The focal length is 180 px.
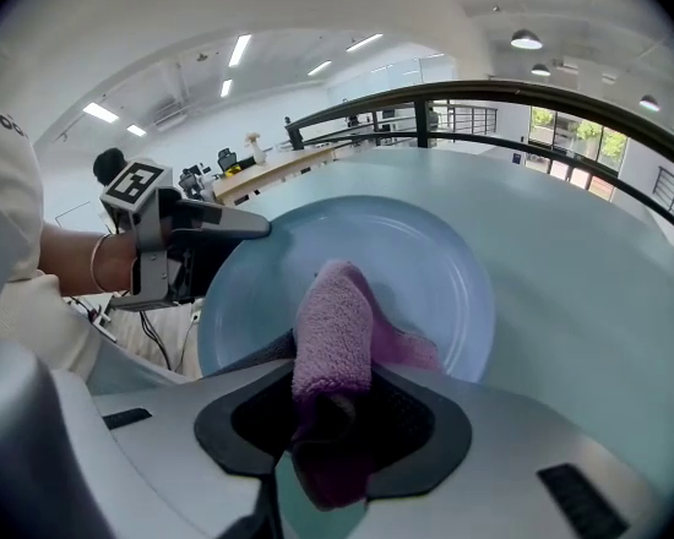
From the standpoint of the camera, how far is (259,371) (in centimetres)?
7.7

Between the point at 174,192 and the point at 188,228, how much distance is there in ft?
0.130

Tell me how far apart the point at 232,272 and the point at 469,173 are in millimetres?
534

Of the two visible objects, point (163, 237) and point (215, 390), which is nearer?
point (215, 390)

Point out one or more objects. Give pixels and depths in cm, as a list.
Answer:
- folded purple cloth (336, 322): 8.9 cm

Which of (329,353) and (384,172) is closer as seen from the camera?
(329,353)

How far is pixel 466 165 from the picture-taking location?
0.407 meters

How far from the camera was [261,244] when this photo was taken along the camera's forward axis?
198mm

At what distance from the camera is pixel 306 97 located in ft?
13.849

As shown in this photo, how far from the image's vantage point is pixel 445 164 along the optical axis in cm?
43.5

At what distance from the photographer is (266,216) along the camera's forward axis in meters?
0.405

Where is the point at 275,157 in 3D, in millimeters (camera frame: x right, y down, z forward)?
(-558, -1015, 1467)

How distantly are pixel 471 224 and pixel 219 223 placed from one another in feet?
1.068

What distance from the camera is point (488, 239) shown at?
0.670ft

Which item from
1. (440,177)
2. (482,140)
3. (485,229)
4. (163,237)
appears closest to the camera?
(163,237)

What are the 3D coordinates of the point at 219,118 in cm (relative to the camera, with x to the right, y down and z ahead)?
(-310.5, -403.5, 356.5)

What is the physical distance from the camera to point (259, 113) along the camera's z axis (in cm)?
394.9

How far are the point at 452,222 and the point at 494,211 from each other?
0.291 ft
